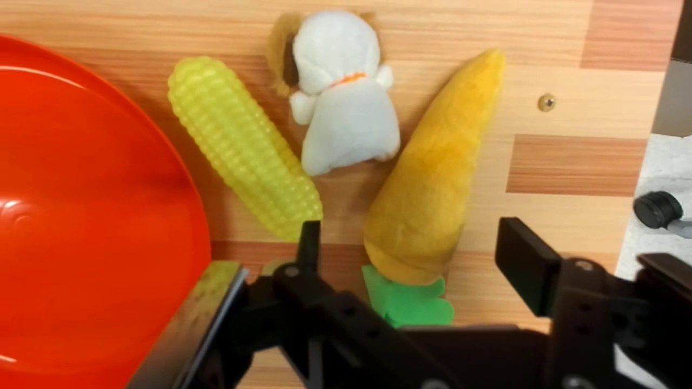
Depth estimate for the point at x=307, y=302, please. I need it in m.
Answer:
0.098 metres
The point at x=532, y=123 and the point at x=269, y=252: distance? I need it in m.
Answer:
0.148 metres
Distance from camera: which is greater, the point at x=532, y=123 or the point at x=673, y=246?
Answer:
the point at x=673, y=246
How far would I have to move to get from the point at x=365, y=212 to the point at x=597, y=211 in a straight line? I need it in m.
Answer:
0.121 metres
